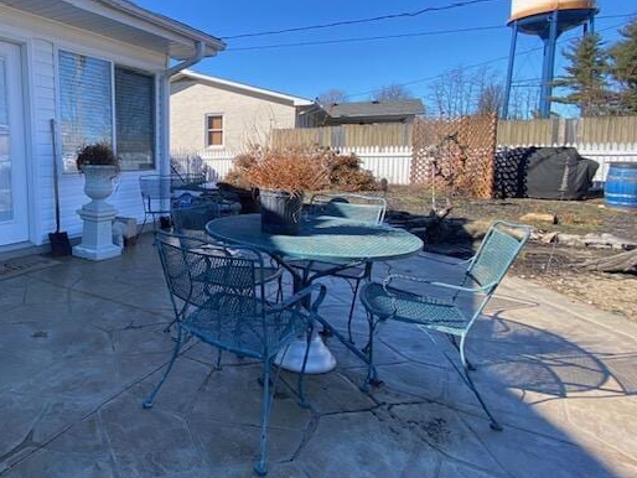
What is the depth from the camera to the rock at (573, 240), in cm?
557.4
